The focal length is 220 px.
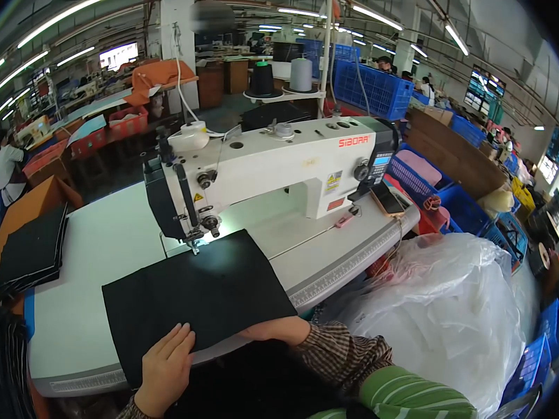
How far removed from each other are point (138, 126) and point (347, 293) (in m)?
1.94

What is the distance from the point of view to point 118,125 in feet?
4.27

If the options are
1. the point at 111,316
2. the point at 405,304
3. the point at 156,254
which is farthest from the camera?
the point at 405,304

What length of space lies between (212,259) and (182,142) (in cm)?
23.0

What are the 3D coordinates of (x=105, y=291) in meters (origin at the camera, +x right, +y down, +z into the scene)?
(-0.361, 0.170, 0.313)

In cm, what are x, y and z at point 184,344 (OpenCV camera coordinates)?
(-13.5, 19.4, 24.0)

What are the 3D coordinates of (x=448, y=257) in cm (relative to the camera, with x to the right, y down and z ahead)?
(54.9, 14.7, 51.8)

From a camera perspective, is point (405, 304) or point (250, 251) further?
point (405, 304)

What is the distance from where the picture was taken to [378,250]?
0.49 metres

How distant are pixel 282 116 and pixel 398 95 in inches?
40.29

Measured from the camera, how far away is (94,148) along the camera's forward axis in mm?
1335

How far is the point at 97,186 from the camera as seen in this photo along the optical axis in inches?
54.02

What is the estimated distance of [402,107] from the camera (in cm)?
154.9

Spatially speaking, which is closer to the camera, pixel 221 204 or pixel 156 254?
pixel 221 204

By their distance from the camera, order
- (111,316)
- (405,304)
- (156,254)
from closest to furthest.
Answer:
1. (111,316)
2. (156,254)
3. (405,304)

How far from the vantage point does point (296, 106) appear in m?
1.31

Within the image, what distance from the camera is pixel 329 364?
0.27m

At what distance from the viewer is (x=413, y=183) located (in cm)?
152.8

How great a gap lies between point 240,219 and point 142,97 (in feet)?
6.26

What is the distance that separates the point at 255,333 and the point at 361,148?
400mm

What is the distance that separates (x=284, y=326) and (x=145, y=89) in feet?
7.36

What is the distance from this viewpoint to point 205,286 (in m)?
0.33
